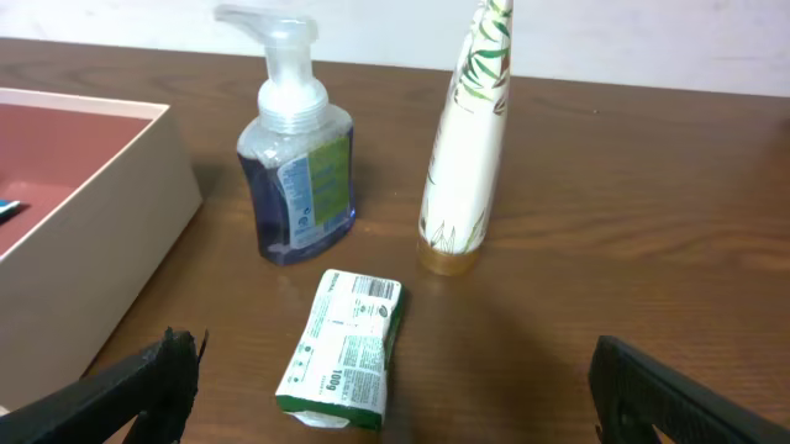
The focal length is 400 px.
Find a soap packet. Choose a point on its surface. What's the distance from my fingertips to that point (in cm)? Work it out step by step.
Where the fingertips would meet: at (390, 367), depth ≈ 9.5 cm
Soap packet: at (330, 394), depth ≈ 19.9 cm
Ahead = object depth − fingertip depth = 19.9 − 9.5 = 10.4 cm
Right of the fingertips ≈ -3.0 cm
Down from the fingertips ≈ 5.2 cm
Distance = √(ahead² + right² + down²) = √(10.4² + (-3.0)² + 5.2²) = 12.0 cm
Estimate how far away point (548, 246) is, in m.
0.32
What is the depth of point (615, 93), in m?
0.55
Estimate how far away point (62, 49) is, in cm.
57.4
